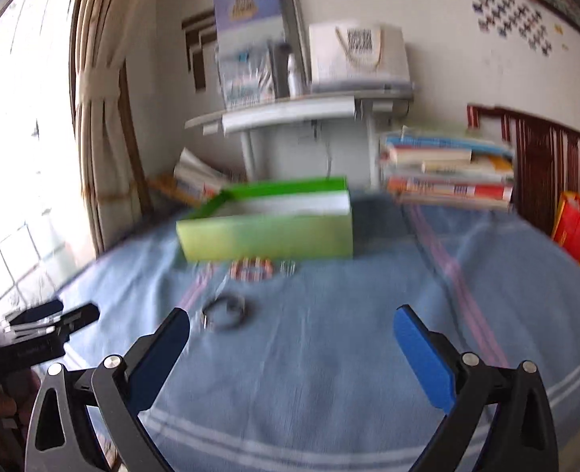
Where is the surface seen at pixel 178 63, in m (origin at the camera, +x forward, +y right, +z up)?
(0.613, -0.375, 0.579)

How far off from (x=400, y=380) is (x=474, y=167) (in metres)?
0.436

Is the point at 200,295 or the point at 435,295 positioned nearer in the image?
the point at 435,295

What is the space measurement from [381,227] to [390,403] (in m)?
0.315

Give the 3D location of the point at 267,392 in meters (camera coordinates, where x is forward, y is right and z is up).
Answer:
(0.176, -0.019, -0.131)

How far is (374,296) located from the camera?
0.266 metres

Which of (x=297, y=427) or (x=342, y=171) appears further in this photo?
(x=342, y=171)

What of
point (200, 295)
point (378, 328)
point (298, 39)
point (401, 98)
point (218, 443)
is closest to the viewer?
point (218, 443)

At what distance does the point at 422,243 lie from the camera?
35.0cm

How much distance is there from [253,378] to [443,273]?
25.6 centimetres

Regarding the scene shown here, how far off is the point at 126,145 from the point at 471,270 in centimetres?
78.8

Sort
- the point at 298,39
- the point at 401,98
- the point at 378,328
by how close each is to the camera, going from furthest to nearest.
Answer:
the point at 298,39
the point at 401,98
the point at 378,328

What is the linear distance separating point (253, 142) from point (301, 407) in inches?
27.46

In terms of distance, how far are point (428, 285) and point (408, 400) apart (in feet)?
0.508

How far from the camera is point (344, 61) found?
45.7 centimetres

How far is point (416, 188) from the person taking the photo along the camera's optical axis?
1.540 ft

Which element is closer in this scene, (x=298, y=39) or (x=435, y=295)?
(x=435, y=295)

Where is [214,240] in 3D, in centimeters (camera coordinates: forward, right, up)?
(36.7, -11.6, -0.6)

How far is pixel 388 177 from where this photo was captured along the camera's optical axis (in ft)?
1.620

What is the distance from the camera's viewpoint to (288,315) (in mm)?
260

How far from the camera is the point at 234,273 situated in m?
0.352

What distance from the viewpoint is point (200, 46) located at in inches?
22.92

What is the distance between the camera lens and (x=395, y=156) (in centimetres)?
42.2
